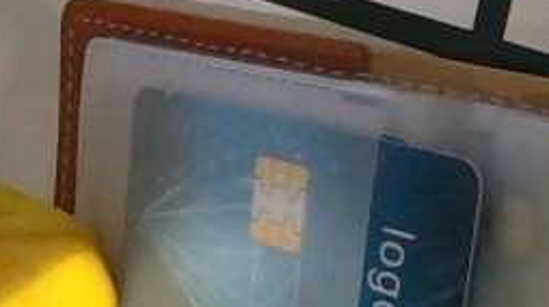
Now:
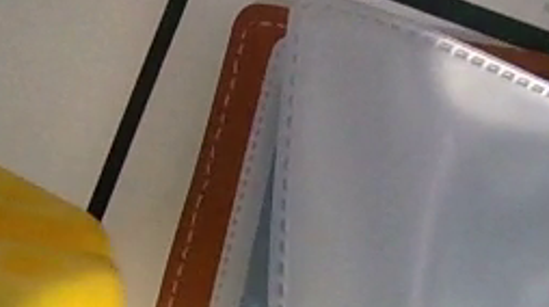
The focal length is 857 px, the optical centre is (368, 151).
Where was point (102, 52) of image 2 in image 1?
out of view
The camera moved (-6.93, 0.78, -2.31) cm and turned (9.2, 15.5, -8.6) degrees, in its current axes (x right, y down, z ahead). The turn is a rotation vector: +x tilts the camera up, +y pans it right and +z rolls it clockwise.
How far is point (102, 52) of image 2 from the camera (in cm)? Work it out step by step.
Same point in image 1: out of view, so can't triangulate
Depth by eye ≈ 15.8 cm
